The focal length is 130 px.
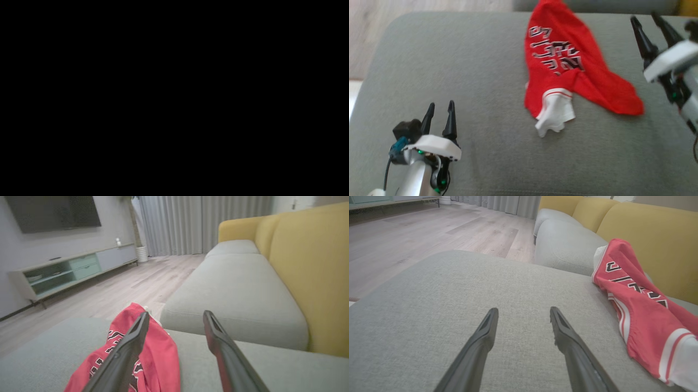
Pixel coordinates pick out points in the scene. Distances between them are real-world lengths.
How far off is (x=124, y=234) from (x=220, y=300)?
3.328m

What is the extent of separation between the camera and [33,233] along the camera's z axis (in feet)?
5.236

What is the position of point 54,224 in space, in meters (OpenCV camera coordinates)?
(-1.680, -1.115, 1.783)

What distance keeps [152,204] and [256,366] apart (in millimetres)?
4185

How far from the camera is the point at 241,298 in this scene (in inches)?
21.74

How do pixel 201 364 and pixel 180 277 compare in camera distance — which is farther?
pixel 180 277

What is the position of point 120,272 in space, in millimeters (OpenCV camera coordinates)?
(-1125, -671, 2783)

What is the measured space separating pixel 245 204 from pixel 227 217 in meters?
0.417

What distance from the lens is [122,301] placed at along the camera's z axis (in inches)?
60.03

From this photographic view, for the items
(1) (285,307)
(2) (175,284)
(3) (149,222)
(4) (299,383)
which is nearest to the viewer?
(4) (299,383)

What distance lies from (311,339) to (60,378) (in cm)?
73.3

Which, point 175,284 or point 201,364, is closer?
point 201,364

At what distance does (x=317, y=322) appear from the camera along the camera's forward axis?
41.7 cm

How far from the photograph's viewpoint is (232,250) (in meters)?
1.520

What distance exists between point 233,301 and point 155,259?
11.097 feet

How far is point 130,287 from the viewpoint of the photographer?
6.272ft

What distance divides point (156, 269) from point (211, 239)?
1.728m

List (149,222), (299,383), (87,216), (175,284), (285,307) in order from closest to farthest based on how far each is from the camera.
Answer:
(299,383)
(285,307)
(175,284)
(87,216)
(149,222)

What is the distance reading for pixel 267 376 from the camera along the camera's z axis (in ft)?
0.825

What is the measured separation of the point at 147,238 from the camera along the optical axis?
3.912 metres

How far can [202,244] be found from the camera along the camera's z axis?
11.328ft

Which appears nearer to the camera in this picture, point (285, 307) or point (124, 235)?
point (285, 307)

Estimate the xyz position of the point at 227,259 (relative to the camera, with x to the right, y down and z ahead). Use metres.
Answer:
(0.445, -0.389, 1.132)
